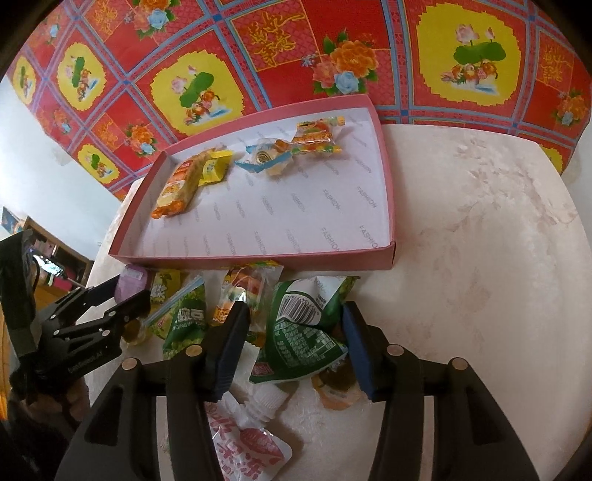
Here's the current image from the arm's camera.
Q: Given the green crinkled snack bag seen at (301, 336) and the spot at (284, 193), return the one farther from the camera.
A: spot at (284, 193)
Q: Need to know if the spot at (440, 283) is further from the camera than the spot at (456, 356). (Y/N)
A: Y
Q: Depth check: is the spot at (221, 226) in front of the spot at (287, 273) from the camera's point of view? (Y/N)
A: N
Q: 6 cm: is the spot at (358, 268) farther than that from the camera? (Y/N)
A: Y
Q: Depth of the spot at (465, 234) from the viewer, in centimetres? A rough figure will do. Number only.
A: 12
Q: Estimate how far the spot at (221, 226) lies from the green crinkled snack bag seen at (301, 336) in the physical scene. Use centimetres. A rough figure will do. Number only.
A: 13
